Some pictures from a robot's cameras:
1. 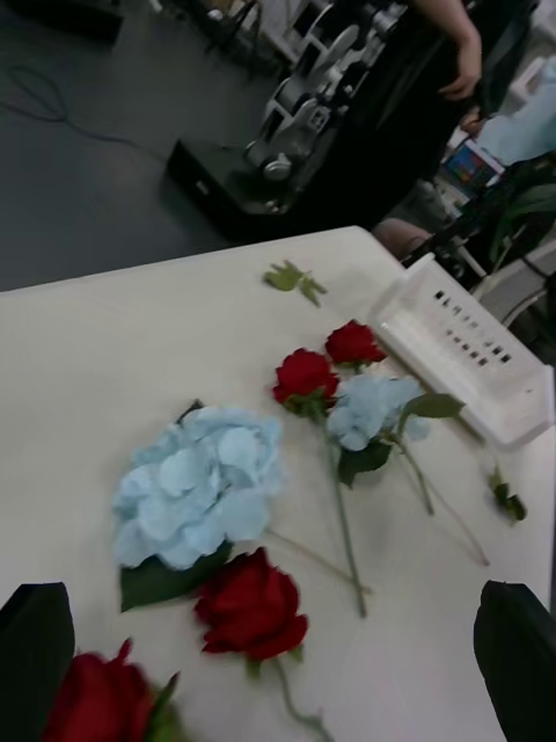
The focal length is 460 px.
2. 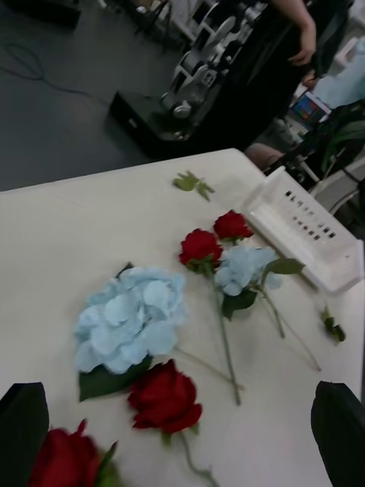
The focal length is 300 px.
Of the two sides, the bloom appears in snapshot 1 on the left.
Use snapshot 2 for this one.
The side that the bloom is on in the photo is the left.
